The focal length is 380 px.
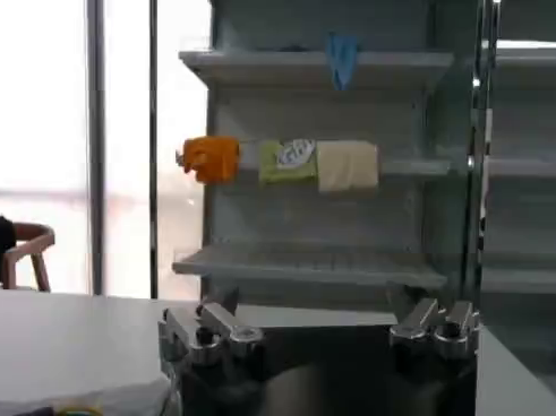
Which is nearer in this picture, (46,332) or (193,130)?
(46,332)

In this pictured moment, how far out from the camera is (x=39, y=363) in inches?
19.36

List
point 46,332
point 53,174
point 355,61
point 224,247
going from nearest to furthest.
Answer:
point 46,332 → point 355,61 → point 224,247 → point 53,174

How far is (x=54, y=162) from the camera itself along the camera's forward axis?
207.7cm

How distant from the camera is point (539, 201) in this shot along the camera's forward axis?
1437 millimetres

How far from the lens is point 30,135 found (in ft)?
6.86

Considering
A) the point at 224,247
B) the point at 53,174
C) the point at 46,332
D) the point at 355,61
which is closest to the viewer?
the point at 46,332

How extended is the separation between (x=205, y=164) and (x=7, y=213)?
154.5 centimetres

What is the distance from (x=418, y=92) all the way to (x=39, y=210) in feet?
6.61

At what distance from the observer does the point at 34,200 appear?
2116 millimetres

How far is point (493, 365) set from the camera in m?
0.48

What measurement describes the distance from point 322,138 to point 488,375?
1.26 metres

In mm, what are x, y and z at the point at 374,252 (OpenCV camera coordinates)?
(383, 177, 1461)

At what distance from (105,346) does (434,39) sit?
1.47 m

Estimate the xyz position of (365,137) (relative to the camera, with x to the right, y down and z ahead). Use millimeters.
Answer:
(369, -297, 1564)

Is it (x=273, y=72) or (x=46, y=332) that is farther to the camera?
(x=273, y=72)

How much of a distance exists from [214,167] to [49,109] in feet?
4.41

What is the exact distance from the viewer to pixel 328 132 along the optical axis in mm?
1592

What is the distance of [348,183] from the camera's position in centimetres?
118.3

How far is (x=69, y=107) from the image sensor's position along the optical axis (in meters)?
2.04

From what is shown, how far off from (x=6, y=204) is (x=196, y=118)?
118.7 cm

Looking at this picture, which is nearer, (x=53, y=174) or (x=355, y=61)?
(x=355, y=61)

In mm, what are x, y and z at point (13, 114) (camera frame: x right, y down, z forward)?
(-1402, -495, 2099)
